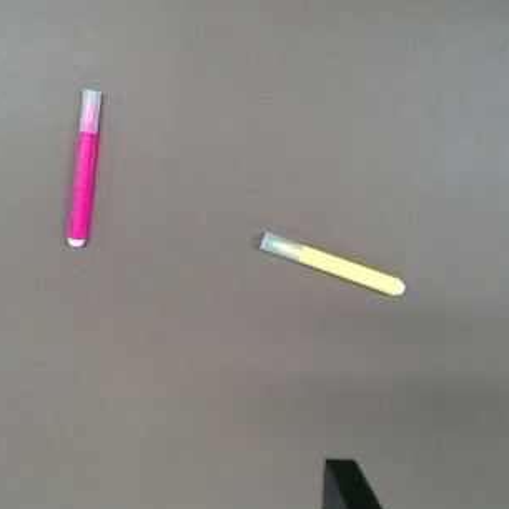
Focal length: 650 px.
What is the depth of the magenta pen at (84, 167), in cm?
55.4
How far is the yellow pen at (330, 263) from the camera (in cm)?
58.1
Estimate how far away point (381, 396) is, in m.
0.59
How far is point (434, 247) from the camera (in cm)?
56.9
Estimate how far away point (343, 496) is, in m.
0.13
